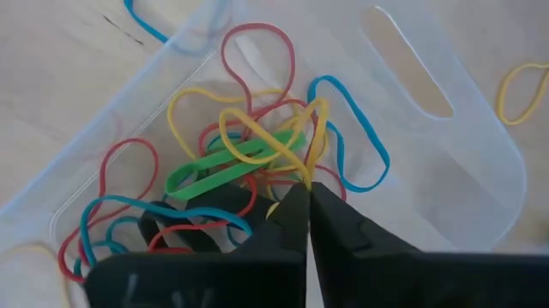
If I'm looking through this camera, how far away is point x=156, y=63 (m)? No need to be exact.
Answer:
Roughly 0.14 meters.
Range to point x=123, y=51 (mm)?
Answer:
Roughly 138 millimeters.
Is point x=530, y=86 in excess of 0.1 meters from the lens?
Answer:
Yes.
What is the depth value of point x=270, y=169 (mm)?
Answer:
Roughly 149 millimeters.
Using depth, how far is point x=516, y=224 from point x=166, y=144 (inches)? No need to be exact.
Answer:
Roughly 11 inches.
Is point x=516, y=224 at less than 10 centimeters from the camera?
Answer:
No.
